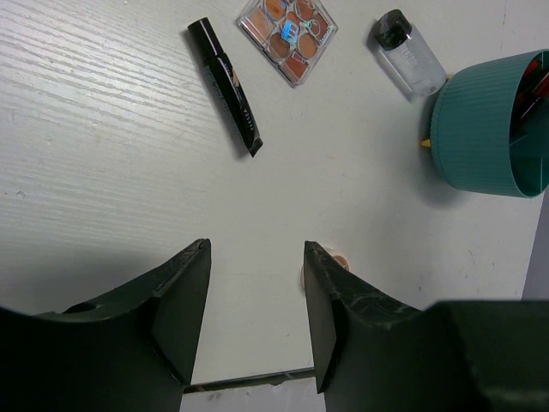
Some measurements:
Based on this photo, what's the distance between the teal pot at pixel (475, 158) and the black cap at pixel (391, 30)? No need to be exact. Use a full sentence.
distance from the teal pot at pixel (475, 158) to the black cap at pixel (391, 30) is roughly 15 cm
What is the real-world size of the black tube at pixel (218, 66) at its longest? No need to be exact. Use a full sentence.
Taking its longest dimension, the black tube at pixel (218, 66) measures about 10 cm.
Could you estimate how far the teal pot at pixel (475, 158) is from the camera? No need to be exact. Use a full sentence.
The teal pot at pixel (475, 158) appears at a camera distance of 34 cm.
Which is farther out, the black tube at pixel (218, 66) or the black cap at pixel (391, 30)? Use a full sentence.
Depth comparison of the black tube at pixel (218, 66) and the black cap at pixel (391, 30): the farther is the black cap.
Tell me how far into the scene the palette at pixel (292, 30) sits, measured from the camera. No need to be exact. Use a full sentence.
The palette at pixel (292, 30) lies at roughly 27 cm from the camera.
